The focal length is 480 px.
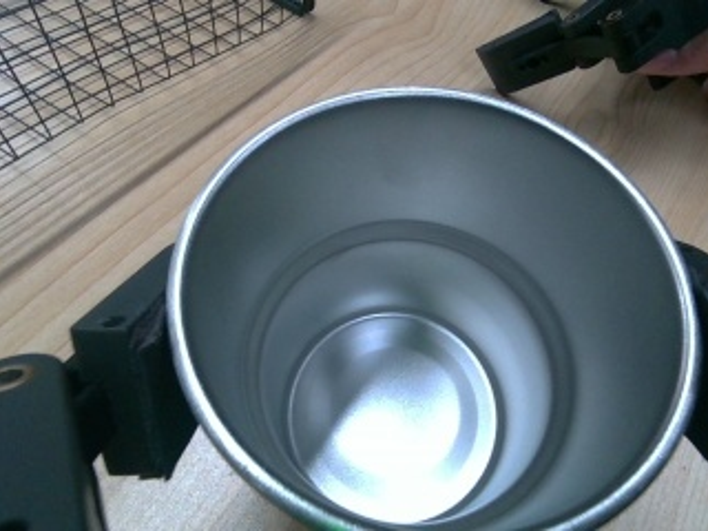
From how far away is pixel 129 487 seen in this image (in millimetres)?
135

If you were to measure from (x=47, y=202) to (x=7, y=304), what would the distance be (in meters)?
0.041

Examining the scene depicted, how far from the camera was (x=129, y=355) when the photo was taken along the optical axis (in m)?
0.070

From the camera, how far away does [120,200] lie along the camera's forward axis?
0.185m

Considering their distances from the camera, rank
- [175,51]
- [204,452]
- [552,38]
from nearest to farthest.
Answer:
1. [204,452]
2. [552,38]
3. [175,51]

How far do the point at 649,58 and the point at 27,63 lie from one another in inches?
10.05

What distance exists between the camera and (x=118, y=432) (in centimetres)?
7.5

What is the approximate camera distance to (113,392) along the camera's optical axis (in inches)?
2.85

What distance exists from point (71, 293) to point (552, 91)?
219 millimetres

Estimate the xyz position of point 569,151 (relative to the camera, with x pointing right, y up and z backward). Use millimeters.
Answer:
(38, 20, -81)

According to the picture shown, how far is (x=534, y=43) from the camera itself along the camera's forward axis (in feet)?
0.631

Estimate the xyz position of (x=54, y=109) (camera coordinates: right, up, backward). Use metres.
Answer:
(-0.122, 0.064, -0.208)

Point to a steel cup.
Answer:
(430,299)

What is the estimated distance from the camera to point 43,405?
2.49 inches

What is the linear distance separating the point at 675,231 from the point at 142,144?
0.218m

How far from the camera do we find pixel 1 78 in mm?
215

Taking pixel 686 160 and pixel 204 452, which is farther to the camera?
pixel 686 160

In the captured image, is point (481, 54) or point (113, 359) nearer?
point (113, 359)
